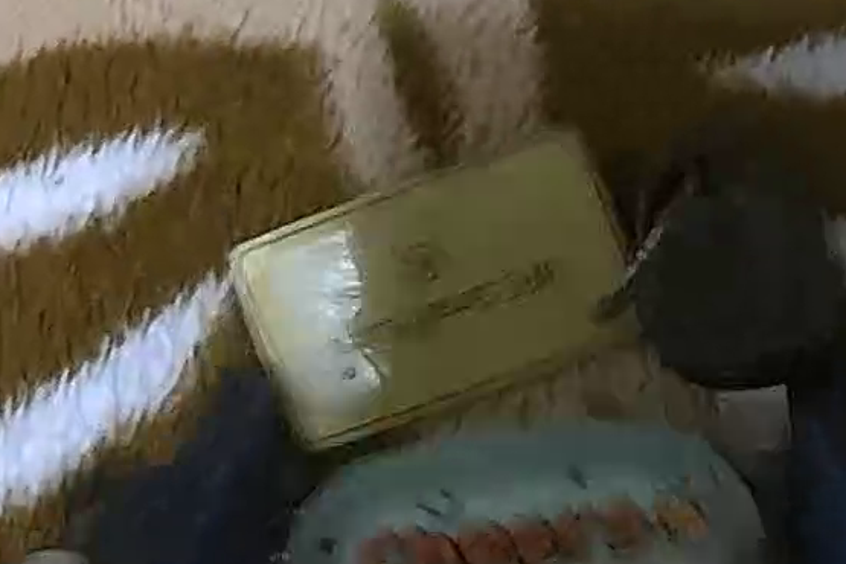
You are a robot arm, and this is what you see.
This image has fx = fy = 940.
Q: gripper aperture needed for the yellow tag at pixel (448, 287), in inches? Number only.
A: 1.1
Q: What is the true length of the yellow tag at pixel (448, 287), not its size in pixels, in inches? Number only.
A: 1.9
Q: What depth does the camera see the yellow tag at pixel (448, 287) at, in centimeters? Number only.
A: 11.4
